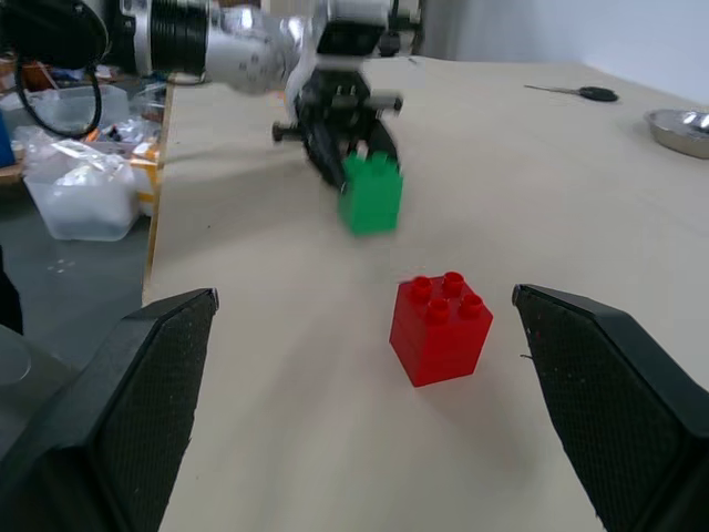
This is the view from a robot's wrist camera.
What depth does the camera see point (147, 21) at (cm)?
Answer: Close to 31.5 centimetres.
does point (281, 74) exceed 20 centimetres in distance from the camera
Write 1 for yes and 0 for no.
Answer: 1
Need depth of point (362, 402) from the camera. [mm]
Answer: It's 186 millimetres away.
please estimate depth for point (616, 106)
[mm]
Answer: Somewhere near 632 millimetres.
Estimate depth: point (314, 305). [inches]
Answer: 9.2 inches or so.
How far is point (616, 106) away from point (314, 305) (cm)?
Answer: roughly 62.4 centimetres
